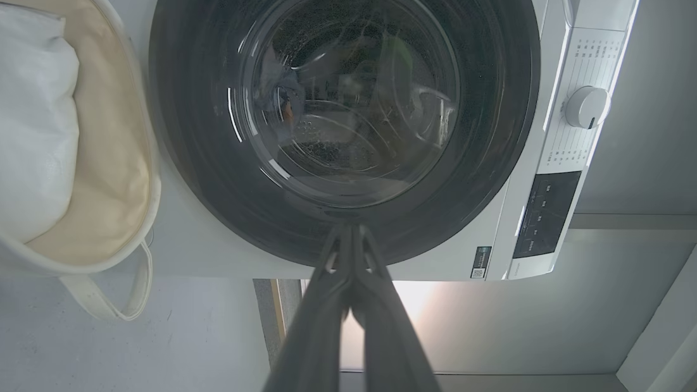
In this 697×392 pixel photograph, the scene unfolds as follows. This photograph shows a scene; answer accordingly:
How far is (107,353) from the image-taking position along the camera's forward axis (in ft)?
2.09

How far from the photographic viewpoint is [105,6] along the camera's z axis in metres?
0.38

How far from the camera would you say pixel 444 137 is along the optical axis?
1.453 ft

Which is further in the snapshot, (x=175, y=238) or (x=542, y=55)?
(x=175, y=238)

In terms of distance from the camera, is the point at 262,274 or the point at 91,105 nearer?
the point at 91,105

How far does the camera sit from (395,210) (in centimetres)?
47.2

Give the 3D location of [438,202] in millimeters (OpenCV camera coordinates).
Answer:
(132, 10, 455)

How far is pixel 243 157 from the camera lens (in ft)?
1.52

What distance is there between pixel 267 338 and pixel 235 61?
62.06 inches

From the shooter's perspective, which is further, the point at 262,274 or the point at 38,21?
the point at 262,274

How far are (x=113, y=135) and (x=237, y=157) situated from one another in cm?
16.7

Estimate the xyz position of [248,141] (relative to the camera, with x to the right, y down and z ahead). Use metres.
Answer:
(-0.148, -0.081, 0.465)

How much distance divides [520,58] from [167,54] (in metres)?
0.42

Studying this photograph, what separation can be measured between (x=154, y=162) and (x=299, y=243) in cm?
23.9

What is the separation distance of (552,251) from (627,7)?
0.36m

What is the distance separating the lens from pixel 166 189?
1.676 feet

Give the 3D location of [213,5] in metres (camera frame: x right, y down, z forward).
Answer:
(-0.155, -0.220, 0.358)

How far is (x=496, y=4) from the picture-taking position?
34.1 cm

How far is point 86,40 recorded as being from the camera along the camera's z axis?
1.290 feet

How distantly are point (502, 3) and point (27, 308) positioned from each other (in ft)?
2.60

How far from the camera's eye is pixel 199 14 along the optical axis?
0.36 m
